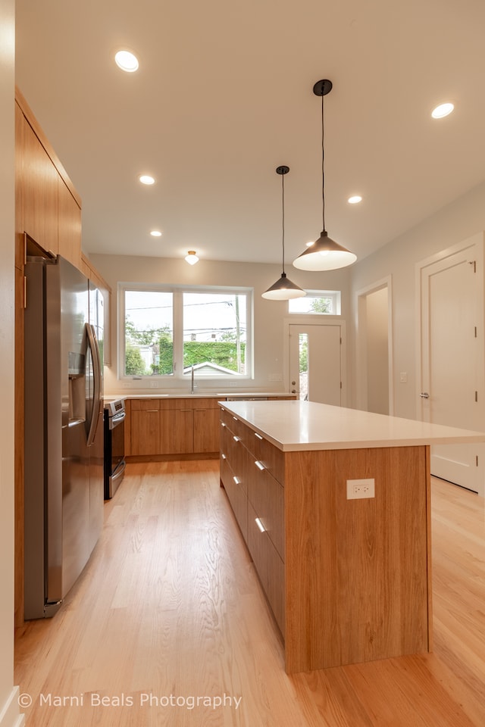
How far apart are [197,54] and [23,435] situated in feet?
7.18

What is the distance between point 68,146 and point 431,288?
12.3ft

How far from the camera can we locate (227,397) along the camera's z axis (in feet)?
16.0

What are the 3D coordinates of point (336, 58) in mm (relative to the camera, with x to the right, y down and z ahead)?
(520, -1682, 1951)

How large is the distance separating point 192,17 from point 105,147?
1292 millimetres

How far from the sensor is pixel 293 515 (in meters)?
1.35

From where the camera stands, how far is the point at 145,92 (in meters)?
2.19

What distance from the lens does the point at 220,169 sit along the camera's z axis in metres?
3.05

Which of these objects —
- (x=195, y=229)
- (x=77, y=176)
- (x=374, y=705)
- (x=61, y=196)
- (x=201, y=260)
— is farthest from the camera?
(x=201, y=260)

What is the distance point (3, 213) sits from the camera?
1096 millimetres

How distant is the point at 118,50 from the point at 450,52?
1798mm

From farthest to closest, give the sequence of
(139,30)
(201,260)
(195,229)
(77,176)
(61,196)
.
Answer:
(201,260) → (195,229) → (77,176) → (61,196) → (139,30)

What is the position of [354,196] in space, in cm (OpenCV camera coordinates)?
(111, -166, 352)

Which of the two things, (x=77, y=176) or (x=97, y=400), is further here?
(x=77, y=176)

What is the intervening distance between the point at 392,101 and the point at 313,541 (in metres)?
2.63

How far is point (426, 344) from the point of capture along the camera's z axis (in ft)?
13.3

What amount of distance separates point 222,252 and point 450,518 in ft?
13.6

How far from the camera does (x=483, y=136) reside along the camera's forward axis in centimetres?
263

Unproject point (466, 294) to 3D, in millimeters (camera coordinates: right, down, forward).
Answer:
(2189, -678, 3459)

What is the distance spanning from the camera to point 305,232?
445cm

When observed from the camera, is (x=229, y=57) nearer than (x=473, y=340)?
Yes

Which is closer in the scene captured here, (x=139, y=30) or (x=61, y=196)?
(x=139, y=30)

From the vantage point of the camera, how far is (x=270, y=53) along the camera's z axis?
1922 millimetres
